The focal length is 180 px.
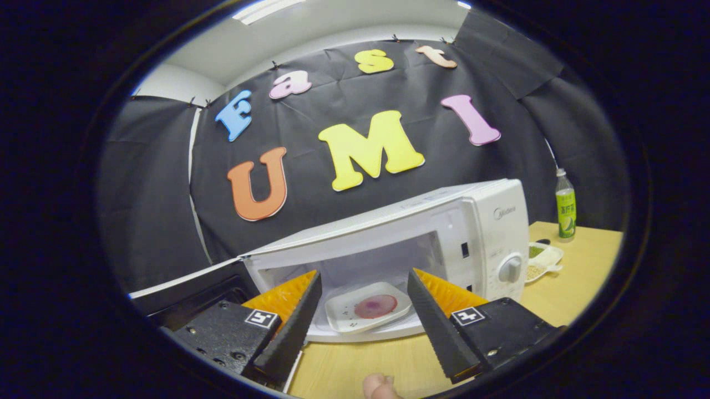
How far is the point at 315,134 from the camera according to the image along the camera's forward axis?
0.503 meters

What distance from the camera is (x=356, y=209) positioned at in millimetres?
482

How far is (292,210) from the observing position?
1.626ft

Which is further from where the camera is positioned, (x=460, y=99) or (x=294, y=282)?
(x=460, y=99)

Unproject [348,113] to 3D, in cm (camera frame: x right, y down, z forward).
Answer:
(-2.5, -32.3, 49.7)

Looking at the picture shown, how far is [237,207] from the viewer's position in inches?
19.82

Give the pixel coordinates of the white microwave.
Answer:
(488, 221)

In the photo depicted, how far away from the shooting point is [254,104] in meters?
0.527

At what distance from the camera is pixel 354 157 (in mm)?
486

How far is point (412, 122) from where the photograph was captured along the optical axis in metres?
0.469

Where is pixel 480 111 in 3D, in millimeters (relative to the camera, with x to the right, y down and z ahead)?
(437, -366, 432)

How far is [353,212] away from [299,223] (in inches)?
6.30

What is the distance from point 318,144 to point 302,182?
5.44 inches

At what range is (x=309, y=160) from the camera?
1.639 ft

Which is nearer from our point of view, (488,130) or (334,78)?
(488,130)

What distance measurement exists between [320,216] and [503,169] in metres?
0.609

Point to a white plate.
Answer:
[369, 306]

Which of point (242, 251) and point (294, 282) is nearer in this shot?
point (294, 282)

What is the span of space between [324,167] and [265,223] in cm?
26.7

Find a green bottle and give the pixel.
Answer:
(565, 206)
